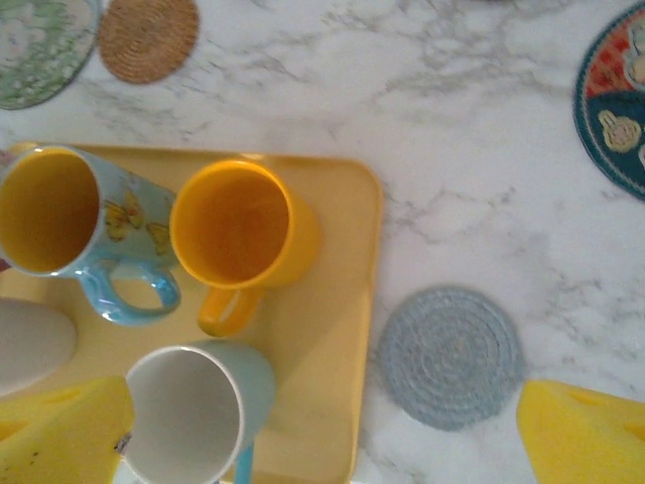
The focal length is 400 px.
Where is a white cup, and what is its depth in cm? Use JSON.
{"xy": [203, 393], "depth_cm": 30.7}
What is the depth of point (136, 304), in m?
0.354
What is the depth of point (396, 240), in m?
0.324
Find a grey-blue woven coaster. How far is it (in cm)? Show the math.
Position in the image: (450, 360)
Edges: (424, 293), (475, 422)
Size in pixels = √((475 − 424)² + (422 − 293)²) = 139 px
Actual size ≈ 10.3 cm
Distance from the camera = focal length × actual size ÷ size in pixels = 400 × 10.3 ÷ 139 = 29.6 cm
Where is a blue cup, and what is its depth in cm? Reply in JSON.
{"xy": [84, 219], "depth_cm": 32.5}
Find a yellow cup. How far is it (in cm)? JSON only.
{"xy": [245, 234], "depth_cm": 33.6}
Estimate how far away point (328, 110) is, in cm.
34.8
